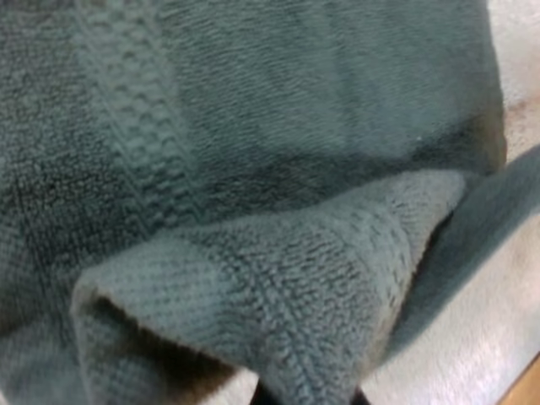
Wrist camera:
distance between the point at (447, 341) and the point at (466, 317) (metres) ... 0.026
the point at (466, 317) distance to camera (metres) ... 0.357
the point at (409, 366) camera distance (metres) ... 0.313
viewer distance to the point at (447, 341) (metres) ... 0.343
